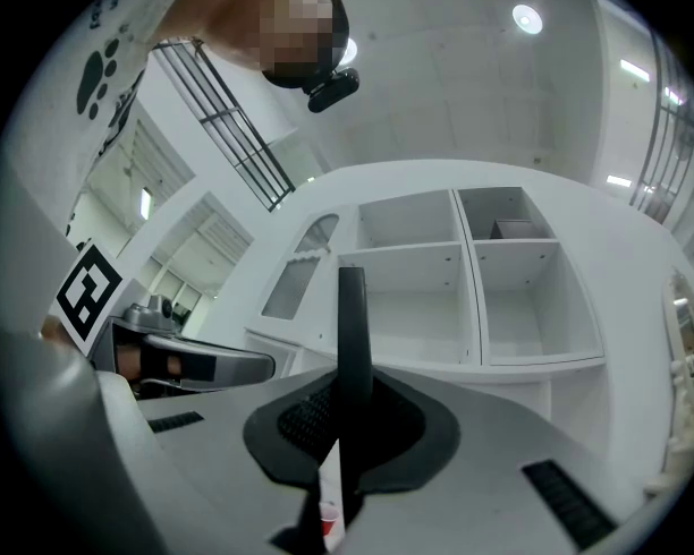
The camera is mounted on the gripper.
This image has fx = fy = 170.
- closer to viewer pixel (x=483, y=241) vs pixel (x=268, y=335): pixel (x=483, y=241)
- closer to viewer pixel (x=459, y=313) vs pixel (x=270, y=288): pixel (x=459, y=313)
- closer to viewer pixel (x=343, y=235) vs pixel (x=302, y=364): pixel (x=302, y=364)
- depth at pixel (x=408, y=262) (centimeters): 55.0
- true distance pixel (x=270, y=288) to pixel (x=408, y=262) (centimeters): 53.7
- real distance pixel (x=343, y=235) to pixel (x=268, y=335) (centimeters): 45.8
